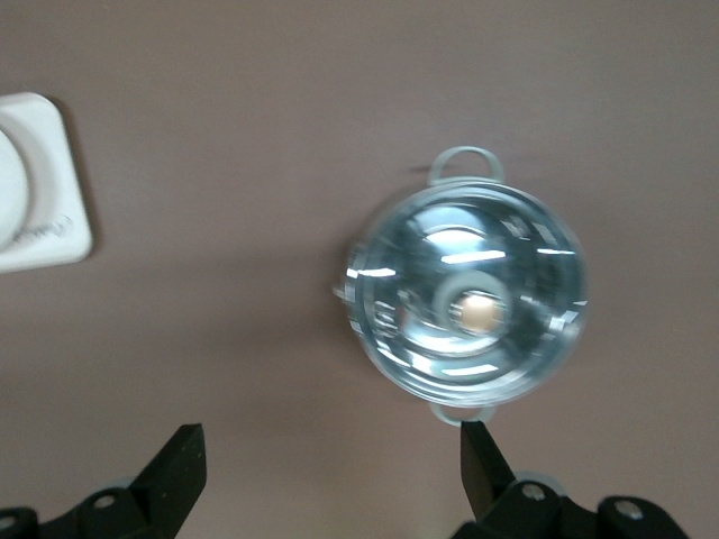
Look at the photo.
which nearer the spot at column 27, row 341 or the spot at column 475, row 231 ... The spot at column 475, row 231.
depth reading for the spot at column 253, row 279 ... 59.5 centimetres.
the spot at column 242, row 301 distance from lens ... 60.2 centimetres.
